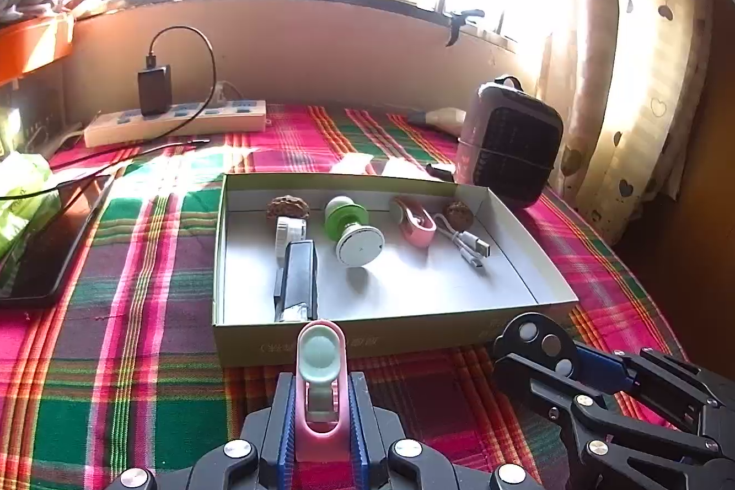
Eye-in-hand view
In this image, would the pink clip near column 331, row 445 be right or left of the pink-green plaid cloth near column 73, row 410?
Right
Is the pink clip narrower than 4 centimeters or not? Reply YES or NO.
YES
